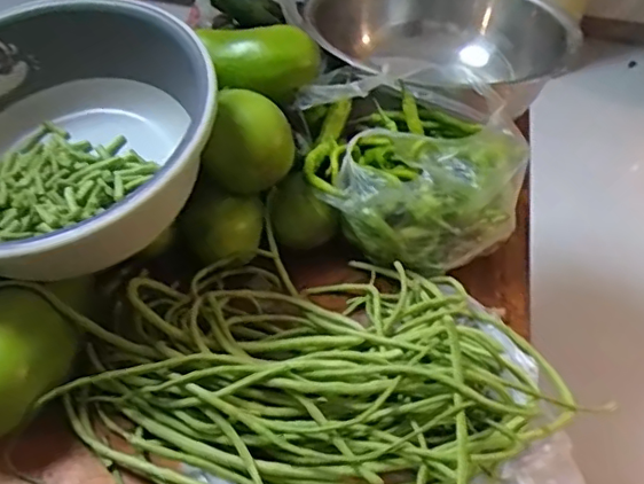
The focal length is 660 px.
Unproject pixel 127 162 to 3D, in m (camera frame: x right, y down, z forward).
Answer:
(-0.190, -0.078, 0.634)

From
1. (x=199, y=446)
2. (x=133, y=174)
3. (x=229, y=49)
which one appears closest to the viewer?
(x=199, y=446)

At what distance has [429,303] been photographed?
642 mm

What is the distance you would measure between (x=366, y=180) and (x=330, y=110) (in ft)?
0.443

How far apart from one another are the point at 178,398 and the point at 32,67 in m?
0.383

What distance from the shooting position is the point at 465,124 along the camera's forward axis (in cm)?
78.2

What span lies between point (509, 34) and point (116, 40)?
0.558 m

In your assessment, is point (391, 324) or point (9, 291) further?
point (391, 324)

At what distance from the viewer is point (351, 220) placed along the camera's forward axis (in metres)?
0.670

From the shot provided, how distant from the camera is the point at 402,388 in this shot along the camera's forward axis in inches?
21.55

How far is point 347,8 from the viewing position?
97.8cm

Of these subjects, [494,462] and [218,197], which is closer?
[494,462]

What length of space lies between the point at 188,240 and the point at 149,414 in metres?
0.178

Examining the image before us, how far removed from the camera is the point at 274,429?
53.1cm

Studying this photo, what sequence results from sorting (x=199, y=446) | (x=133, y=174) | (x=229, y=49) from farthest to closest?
1. (x=229, y=49)
2. (x=133, y=174)
3. (x=199, y=446)

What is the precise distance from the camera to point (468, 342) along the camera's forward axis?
24.57 inches

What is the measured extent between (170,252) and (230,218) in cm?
7.2

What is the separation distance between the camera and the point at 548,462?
1.825ft

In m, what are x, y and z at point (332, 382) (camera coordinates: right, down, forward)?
(0.009, 0.115, 0.546)

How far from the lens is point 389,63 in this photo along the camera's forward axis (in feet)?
2.300

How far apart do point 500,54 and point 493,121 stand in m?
0.310

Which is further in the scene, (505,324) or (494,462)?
(505,324)

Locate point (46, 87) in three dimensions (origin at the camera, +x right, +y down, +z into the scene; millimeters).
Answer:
(-297, -166, 691)
